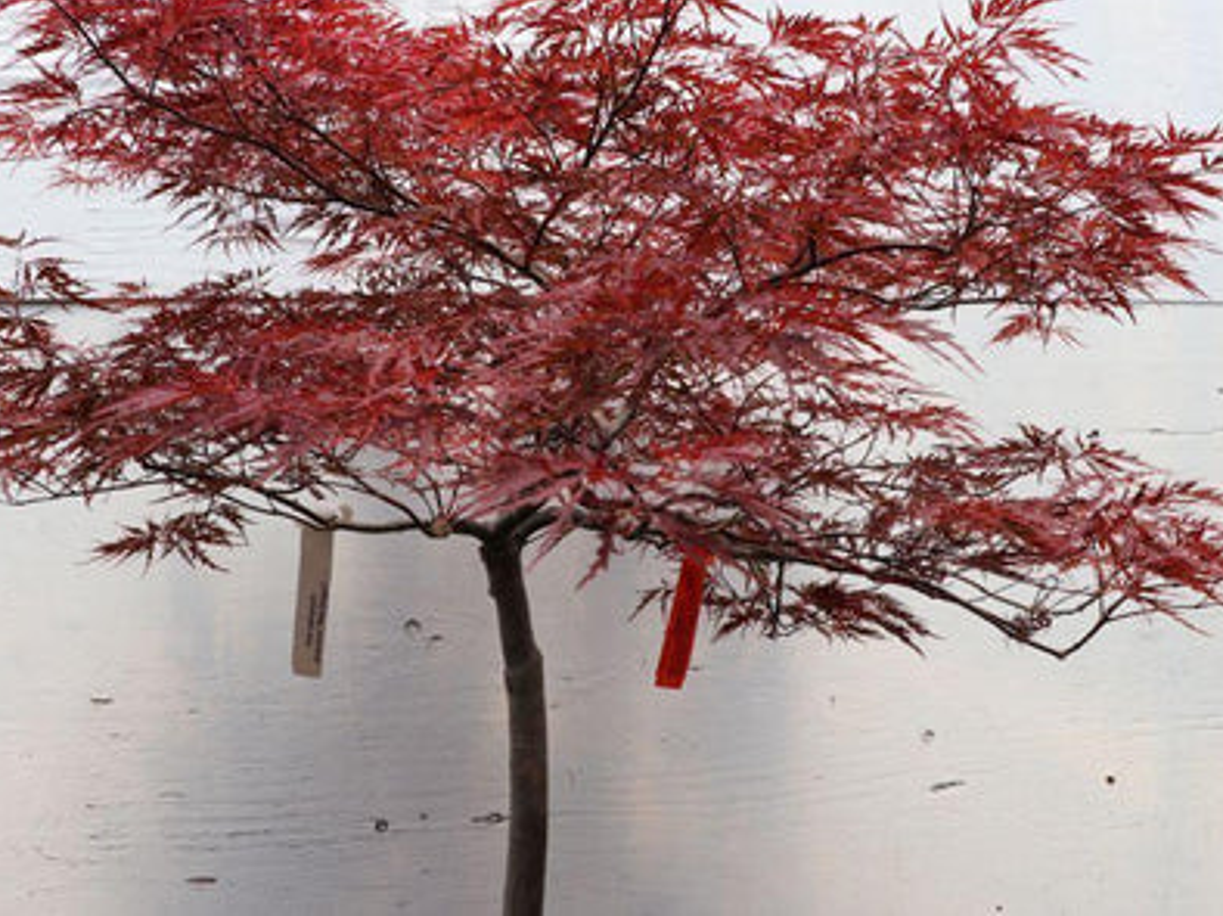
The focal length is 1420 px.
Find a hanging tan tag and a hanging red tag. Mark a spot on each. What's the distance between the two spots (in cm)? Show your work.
Hanging tan tag: at (311, 603), depth ≈ 118.0 cm
Hanging red tag: at (681, 622), depth ≈ 107.0 cm
Gap in the image plane ≈ 29.9 cm
Depth gap = 118.0 - 107.0 = 11.0 cm
Total distance = √(gap in the image plane² + depth gap²) = √(29.9² + 11.0²) = 31.9 cm
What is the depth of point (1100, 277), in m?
1.006
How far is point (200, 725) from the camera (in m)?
1.488
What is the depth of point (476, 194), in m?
1.002
